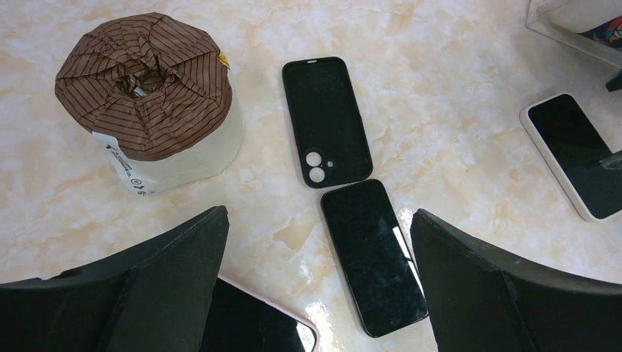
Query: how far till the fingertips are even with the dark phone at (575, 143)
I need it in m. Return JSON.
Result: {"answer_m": 0.188}
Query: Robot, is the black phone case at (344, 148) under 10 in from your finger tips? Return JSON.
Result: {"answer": true}
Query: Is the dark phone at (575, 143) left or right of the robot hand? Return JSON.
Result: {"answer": "right"}
